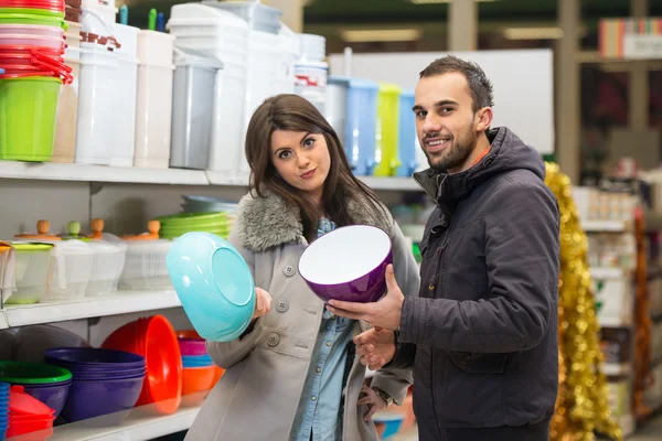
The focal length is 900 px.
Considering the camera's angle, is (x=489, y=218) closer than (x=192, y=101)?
Yes

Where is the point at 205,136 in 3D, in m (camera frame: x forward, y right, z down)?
(2.91, -0.40, -0.27)

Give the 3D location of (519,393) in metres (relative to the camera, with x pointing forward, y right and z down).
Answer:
(2.01, 0.42, 0.38)

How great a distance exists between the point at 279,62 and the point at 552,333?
1517 millimetres

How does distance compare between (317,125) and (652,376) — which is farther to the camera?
(652,376)

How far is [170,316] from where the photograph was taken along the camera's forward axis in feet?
11.8

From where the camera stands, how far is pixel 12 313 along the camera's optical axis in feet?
7.26

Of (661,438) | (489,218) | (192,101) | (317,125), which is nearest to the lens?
(489,218)

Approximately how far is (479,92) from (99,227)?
1290 mm

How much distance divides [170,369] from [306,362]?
79 cm

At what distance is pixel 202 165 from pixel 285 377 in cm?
88

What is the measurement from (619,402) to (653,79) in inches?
243

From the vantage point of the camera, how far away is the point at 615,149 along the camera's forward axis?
10109mm

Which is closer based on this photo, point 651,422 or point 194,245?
point 194,245

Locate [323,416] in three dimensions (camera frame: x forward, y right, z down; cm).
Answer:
(234, -2, 51)

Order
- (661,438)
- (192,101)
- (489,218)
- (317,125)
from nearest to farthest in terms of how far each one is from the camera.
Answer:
(489,218) < (317,125) < (192,101) < (661,438)

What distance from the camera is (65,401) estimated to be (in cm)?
259

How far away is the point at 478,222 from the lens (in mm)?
1993

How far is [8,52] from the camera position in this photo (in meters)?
2.24

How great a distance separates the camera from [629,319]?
6695mm

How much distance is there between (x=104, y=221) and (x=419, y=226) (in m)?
1.41

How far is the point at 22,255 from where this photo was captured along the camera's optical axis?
2.29 meters

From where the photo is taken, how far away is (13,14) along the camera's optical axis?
2.27 metres
